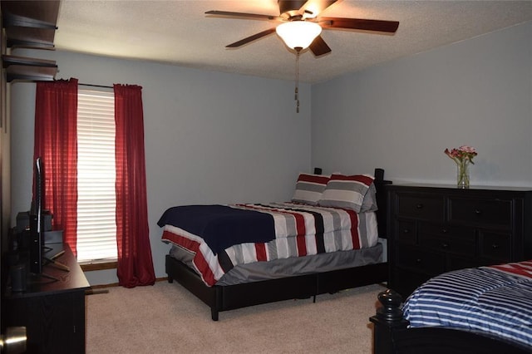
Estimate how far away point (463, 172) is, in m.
3.55
